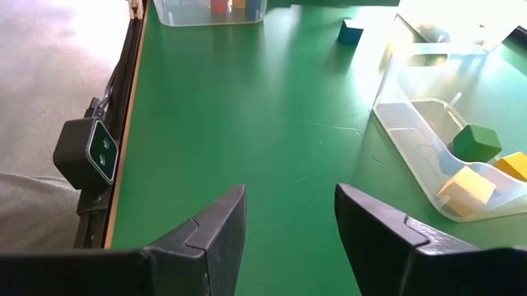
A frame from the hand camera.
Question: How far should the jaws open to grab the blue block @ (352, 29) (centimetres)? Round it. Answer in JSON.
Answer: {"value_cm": 4}

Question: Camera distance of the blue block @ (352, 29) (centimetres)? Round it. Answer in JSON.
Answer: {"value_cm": 44}

